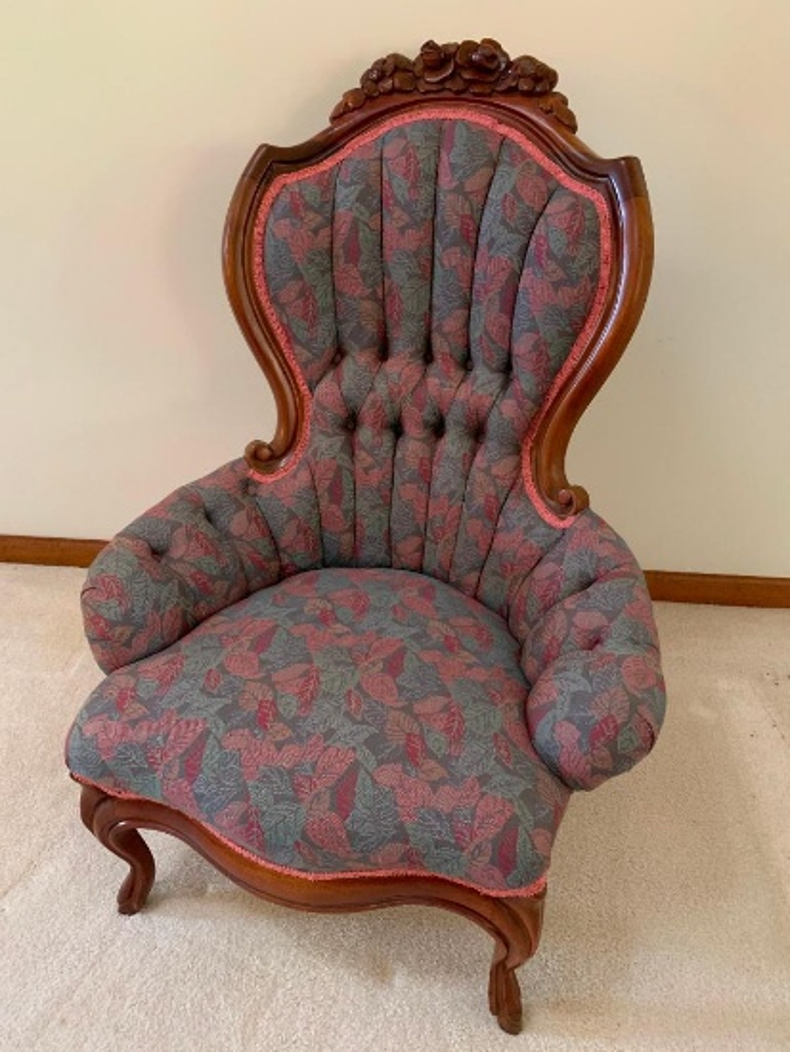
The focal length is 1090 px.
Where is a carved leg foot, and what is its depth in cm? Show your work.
Location: (511, 959)
Edge pixels: (500, 1026), (525, 899)
Span in the image = sqrt((525 - 500)^2 + (1026 - 899)^2) = 129 px
Actual span: about 14.2 cm
Distance = focal length * actual span / span in the image = 1090 * 14.2 / 129 = 120.0 cm
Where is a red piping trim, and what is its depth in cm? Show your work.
Location: (320, 875)
Edge pixels: (71, 775), (538, 894)
Span in the image = sqrt((538 - 71)^2 + (894 - 775)^2) = 482 px
Actual span: about 50.8 cm
Distance = focal length * actual span / span in the image = 1090 * 50.8 / 482 = 114.9 cm
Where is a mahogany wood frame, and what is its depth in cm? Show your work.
Location: (548, 446)
Edge pixels: (318, 905), (486, 41)
Span in the image = sqrt((486 - 318)^2 + (905 - 41)^2) = 880 px
Actual span: about 109.2 cm
Distance = focal length * actual span / span in the image = 1090 * 109.2 / 880 = 135.3 cm
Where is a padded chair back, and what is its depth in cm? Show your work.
Location: (433, 324)
Edge pixels: (391, 565), (517, 60)
Span in the image = sqrt((517 - 391)^2 + (565 - 60)^2) = 520 px
Actual span: about 67.8 cm
Distance = focal length * actual span / span in the image = 1090 * 67.8 / 520 = 142.1 cm
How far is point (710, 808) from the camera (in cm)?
159.3
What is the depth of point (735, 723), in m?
1.746
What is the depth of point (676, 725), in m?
1.745
